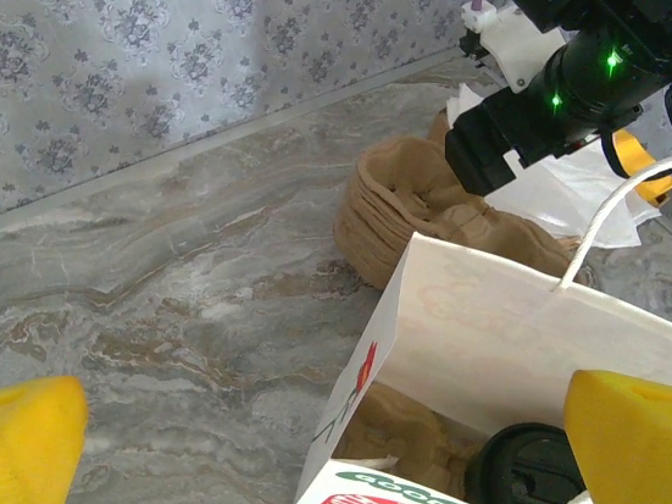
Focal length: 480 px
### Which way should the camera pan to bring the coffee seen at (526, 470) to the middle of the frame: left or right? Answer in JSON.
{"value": "right"}

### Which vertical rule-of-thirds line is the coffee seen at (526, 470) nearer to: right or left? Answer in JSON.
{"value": "right"}

